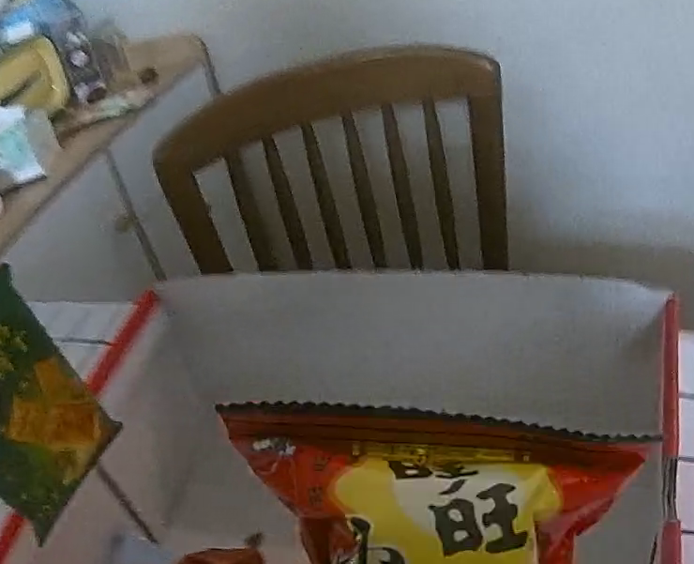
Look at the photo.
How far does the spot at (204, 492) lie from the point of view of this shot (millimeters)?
399 millimeters
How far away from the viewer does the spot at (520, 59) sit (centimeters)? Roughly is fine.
98 centimeters
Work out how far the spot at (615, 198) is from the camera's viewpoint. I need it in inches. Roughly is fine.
42 inches
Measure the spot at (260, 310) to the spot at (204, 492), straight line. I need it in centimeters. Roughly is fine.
12 centimeters
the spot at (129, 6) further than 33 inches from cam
yep
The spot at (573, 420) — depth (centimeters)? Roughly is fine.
35 centimeters
